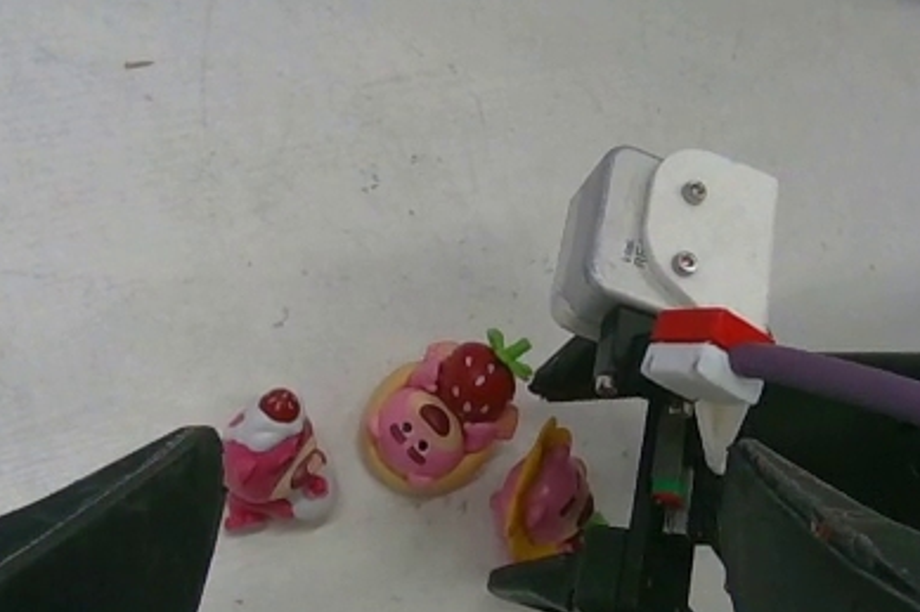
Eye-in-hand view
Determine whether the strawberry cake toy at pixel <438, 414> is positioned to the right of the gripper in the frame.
nope
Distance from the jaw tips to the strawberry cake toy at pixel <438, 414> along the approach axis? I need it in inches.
4.9 inches
